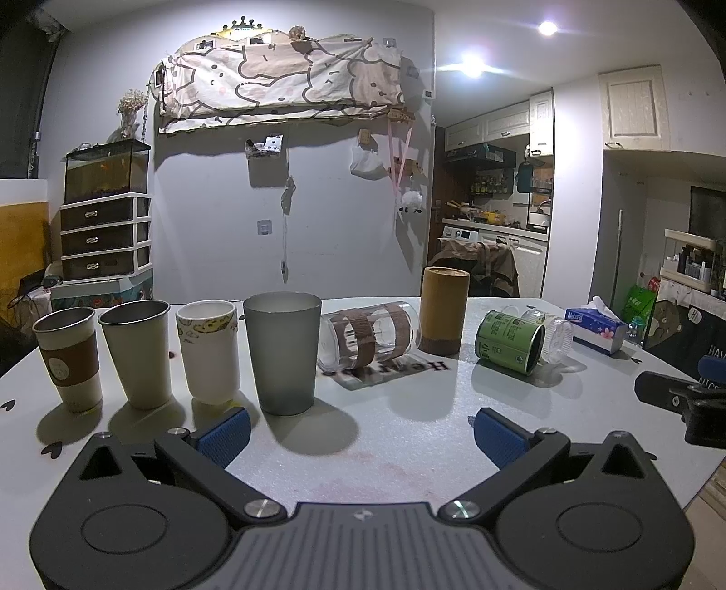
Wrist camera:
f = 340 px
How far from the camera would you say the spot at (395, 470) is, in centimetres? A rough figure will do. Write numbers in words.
twenty-seven centimetres

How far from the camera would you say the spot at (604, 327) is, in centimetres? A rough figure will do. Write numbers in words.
fifty-one centimetres

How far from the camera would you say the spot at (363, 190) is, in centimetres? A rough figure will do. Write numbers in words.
one hundred twenty-five centimetres

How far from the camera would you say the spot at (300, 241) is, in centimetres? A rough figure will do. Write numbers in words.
one hundred twenty-seven centimetres

